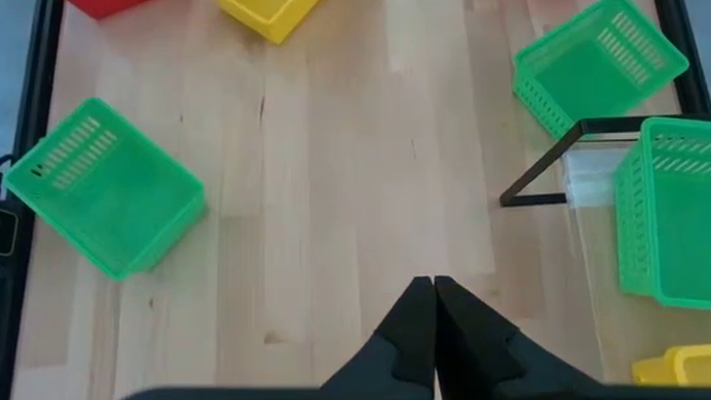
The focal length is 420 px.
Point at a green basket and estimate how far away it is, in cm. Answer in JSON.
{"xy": [97, 178], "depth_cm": 44.4}
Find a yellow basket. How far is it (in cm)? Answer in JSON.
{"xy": [270, 11], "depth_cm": 50.1}
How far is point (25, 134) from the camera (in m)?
0.457
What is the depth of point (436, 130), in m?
0.475
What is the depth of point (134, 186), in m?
0.444
